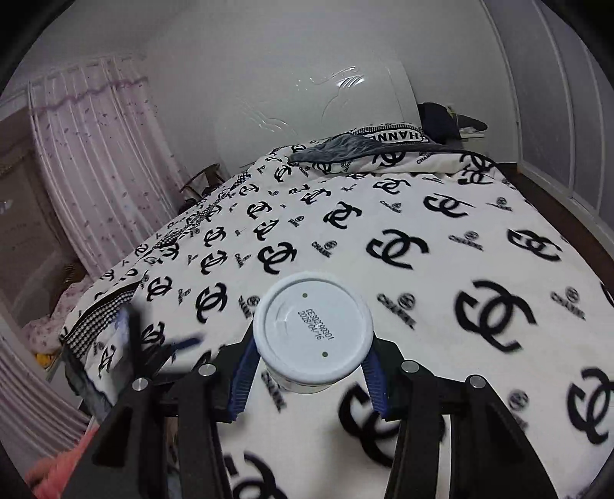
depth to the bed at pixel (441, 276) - 31 centimetres
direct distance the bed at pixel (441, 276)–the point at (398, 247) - 11 centimetres
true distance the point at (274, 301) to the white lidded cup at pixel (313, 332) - 2 centimetres
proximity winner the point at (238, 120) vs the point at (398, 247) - The point at (398, 247)
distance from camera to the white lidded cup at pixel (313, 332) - 9 centimetres
